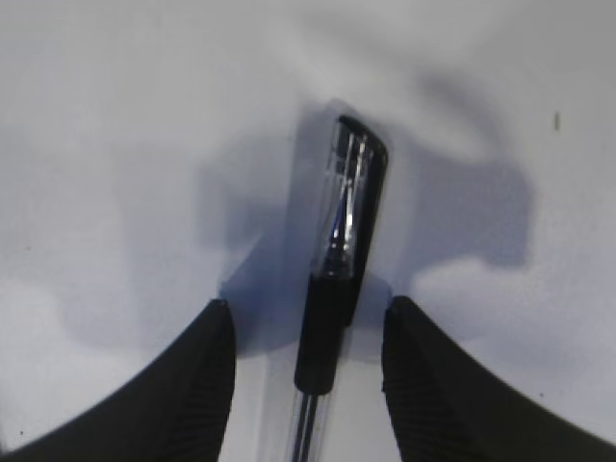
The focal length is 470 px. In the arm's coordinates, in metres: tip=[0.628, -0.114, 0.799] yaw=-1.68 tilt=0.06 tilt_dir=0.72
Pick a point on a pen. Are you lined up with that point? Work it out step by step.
Pen: at (346, 211)
Where the gripper would land: (305, 312)
Error right in the image ≈ 0.009 m
Error up in the image ≈ 0.028 m
Image right, in the arm's axes = (cos(yaw), sin(yaw)) = (cos(-1.68), sin(-1.68)) = (-0.109, -0.994)
Image up, in the arm's axes = (-sin(yaw), cos(yaw)) = (0.994, -0.109)
Move = error right * image right + error up * image up = 0.009 * (-0.109, -0.994) + 0.028 * (0.994, -0.109) = (0.027, -0.012) m
Target = tip + move = (0.628, -0.114) + (0.027, -0.012) = (0.655, -0.126) m
Length of the move = sqrt(0.027^2 + (-0.012)^2) = 0.030 m
Lined up (within 0.02 m)? 0.030 >= 0.02, so no
